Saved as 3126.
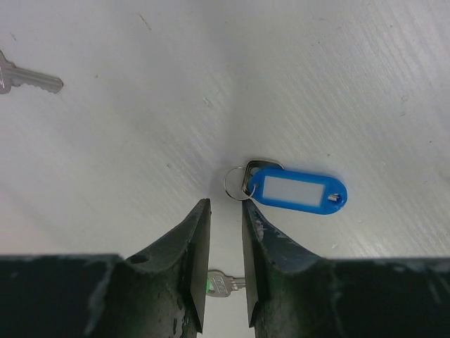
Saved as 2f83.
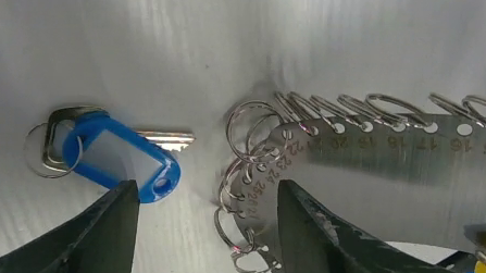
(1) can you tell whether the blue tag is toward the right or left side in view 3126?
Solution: right
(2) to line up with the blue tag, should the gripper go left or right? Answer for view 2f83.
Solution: left
